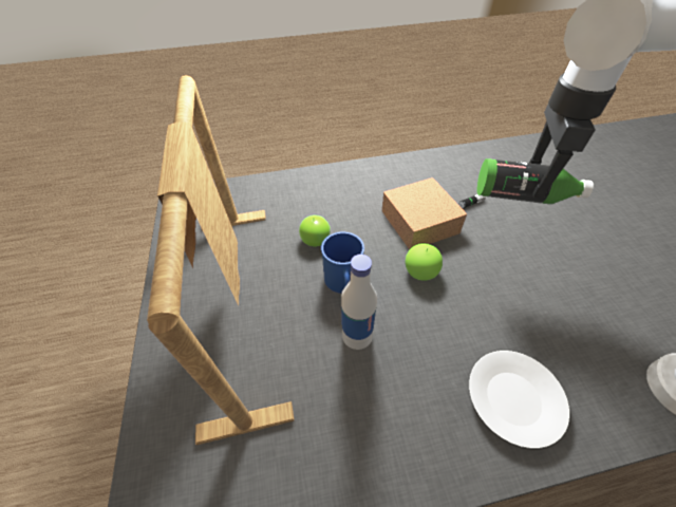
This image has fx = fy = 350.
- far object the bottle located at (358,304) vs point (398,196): point (398,196)
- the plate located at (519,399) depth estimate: 0.609 m
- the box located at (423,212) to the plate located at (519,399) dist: 0.423 m
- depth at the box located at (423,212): 0.821 m
